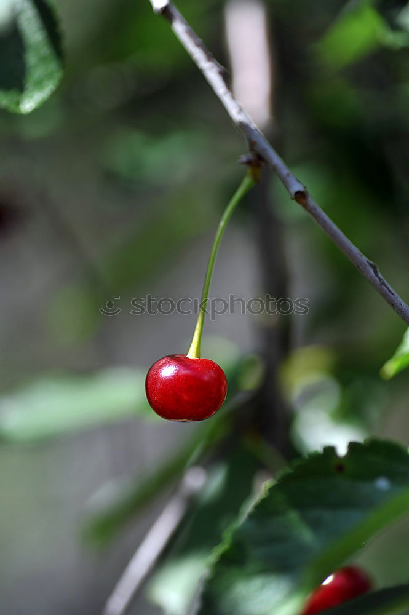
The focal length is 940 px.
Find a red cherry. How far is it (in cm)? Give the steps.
Position in the image: (186, 387)
Opposite edges: (145, 385), (226, 390)
Span in the image = √((226 - 145)² + (390 - 385)²) = 81 px
Physical span ≈ 1.7 cm
Depth = focal length × physical span / span in the image = 940 × 1.7 / 81 = 19.7 cm
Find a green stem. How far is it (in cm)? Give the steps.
Position in the image: (212, 260)
Opposite edges: (188, 356), (249, 171)
Span in the image = √((249 - 188)² + (356 - 171)²) = 195 px
Physical span ≈ 3.9 cm
Depth = focal length × physical span / span in the image = 940 × 3.9 / 195 = 18.8 cm
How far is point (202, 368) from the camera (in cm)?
19.3
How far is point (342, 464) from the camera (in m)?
0.211
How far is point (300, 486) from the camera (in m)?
0.211
